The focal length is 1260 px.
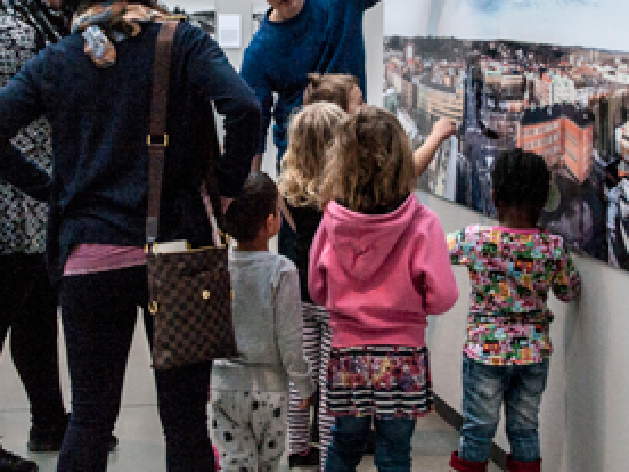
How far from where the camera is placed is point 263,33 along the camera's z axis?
5.26 meters

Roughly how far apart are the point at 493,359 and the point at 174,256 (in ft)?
4.15

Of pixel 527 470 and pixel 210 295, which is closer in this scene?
pixel 210 295

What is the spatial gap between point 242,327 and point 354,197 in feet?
1.82

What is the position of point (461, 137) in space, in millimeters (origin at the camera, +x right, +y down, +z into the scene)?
(599, -399, 5131)

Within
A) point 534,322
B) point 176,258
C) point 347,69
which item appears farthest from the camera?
point 347,69

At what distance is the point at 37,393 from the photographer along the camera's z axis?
5210mm

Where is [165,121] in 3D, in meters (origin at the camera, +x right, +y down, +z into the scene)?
(-0.41, -0.31, 3.43)

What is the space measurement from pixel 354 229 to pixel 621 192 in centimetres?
82

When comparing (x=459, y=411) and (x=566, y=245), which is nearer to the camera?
(x=566, y=245)

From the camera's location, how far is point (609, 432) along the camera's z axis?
4.07 meters

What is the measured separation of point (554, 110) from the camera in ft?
14.0

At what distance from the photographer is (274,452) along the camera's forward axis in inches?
160

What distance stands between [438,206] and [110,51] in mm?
2542

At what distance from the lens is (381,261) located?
3.81 meters

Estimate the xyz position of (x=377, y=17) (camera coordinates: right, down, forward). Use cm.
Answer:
(31, -110, 632)

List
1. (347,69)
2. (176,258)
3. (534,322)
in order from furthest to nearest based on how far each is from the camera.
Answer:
(347,69) → (534,322) → (176,258)

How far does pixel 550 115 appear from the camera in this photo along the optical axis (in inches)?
169

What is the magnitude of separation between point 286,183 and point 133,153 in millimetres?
1125

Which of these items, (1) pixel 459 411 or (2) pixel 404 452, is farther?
(1) pixel 459 411

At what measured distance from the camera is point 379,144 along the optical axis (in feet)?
12.3

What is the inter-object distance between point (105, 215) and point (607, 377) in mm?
1709

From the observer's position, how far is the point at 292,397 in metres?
4.07
